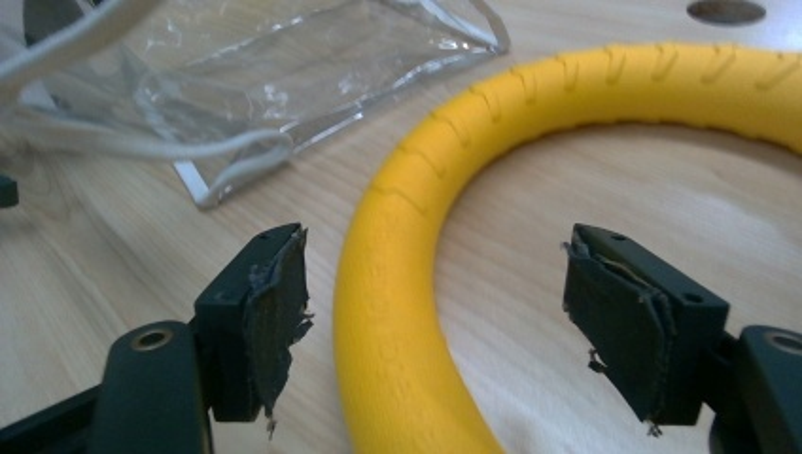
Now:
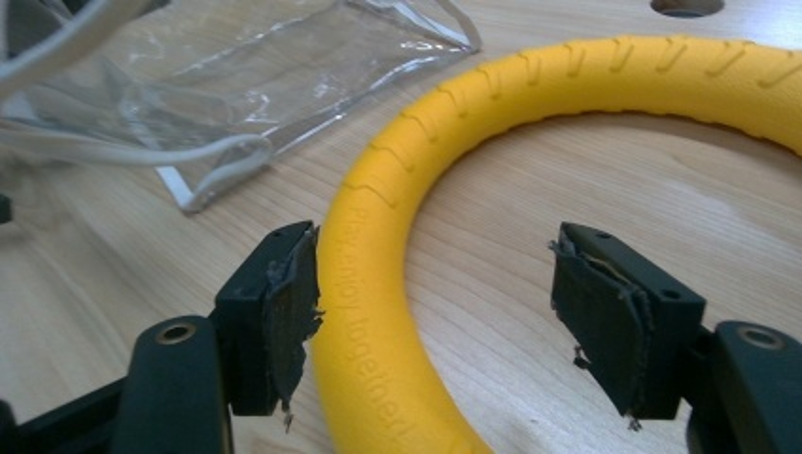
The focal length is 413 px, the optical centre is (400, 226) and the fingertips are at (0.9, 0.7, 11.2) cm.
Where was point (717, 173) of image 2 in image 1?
[761, 191]
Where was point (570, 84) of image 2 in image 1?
[608, 91]
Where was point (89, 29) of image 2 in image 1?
[116, 15]
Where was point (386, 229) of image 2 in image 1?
[416, 237]
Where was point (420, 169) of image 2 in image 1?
[451, 174]
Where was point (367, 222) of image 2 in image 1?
[397, 228]
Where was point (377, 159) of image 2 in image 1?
[407, 163]
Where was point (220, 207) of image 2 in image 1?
[237, 203]
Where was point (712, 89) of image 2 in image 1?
[759, 103]
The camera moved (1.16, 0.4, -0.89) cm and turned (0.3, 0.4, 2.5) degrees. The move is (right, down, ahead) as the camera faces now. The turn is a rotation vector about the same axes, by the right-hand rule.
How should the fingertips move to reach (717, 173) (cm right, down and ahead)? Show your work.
Match in image 1: (761, 191)
Lens distortion: small
With the camera's turn undone = (761, 191) rotated by (-0.3, -0.4, -2.5) degrees = (754, 178)
Disparity in x = 754 - 717 = 37 px
Pixels from centre = 754 - 400 = 354 px
Depth = (focal length * move right - pixels from centre * move ahead) / disparity = (413 * 1.16 - 354 * (-0.89)) / 37 = (479.08 - (-315.06)) / 37 = 794.14 / 37 = 21.5 cm
Right of the camera ≈ 16.7 cm
Down from the camera ≈ -2.8 cm
Offset = (right, down, depth) - fingertips = (16.7, -2.8, 21.5) - (0.9, 0.7, 11.2) = (15.8, -3.5, 10.3) cm
Would the fingertips close on that exact spot? no
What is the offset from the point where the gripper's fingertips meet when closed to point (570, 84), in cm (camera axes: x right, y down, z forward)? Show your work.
Match in image 1: (608, 91)
Lens distortion: small
With the camera's turn undone = (608, 91) rotated by (-0.3, -0.4, -2.5) degrees = (598, 85)
Disparity in x = 598 - 570 = 28 px
Pixels from centre = 598 - 400 = 198 px
Depth = (focal length * move right - pixels from centre * move ahead) / disparity = (413 * 1.16 - 198 * (-0.89)) / 28 = (479.08 - (-176.22)) / 28 = 655.3 / 28 = 23.4 cm
Right of the camera = (x - centre x) * depth / focal length = (570 - 400) * 23.4 / 413 = 9.6 cm
Down from the camera = (y - centre y) * depth / focal length = (84 - 226) * 23.4 / 413 = -8.0 cm
Offset = (right, down, depth) - fingertips = (9.6, -8.0, 23.4) - (0.9, 0.7, 11.2) = (8.7, -8.7, 12.2) cm
Would the fingertips close on that exact spot? no
